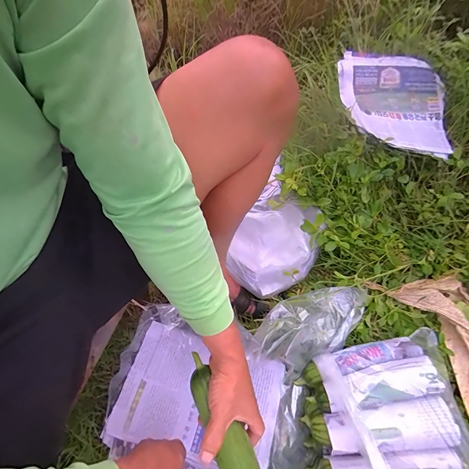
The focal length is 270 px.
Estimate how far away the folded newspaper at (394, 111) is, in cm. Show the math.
Opposite edges: (339, 94), (445, 94)
Physical size: about 27.3 cm
Apparent size = 445 - 339 = 106 px
Distance from the camera = focal length * physical size / apparent size = 270 * 27.3 / 106 = 69.5 cm
